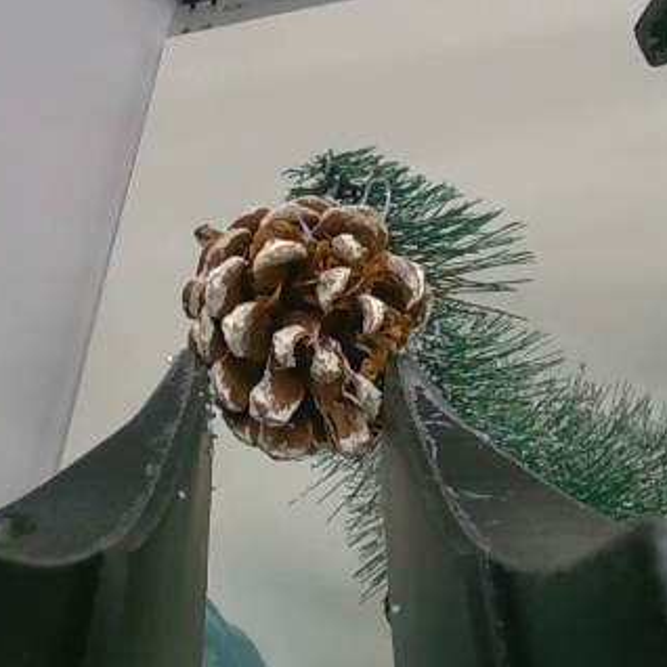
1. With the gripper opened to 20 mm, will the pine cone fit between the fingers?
no
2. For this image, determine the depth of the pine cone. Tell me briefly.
144 mm, roughly.
